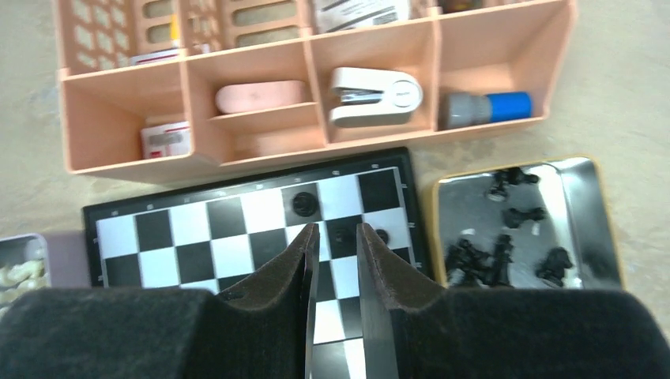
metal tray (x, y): x=581, y=205
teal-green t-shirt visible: False
